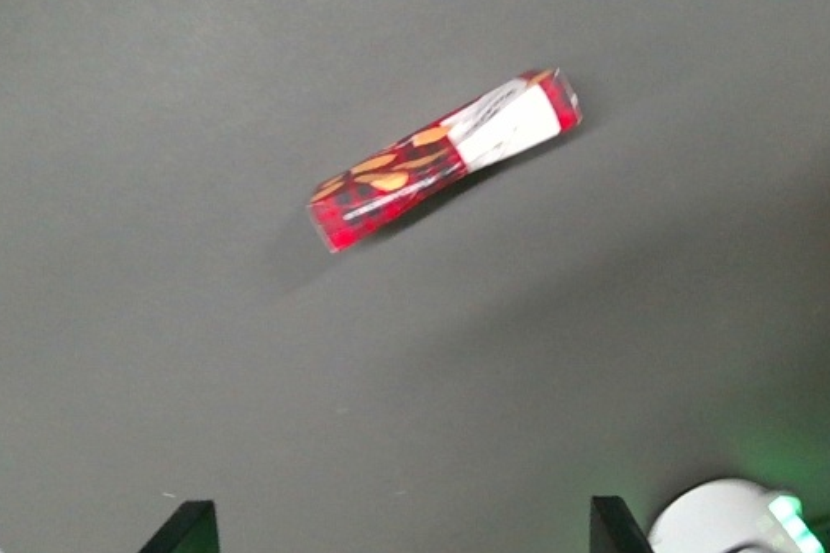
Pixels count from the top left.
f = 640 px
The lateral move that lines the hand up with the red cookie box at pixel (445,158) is 0.013 metres to the right.
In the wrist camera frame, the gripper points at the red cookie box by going up.
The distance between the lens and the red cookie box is 0.463 metres.
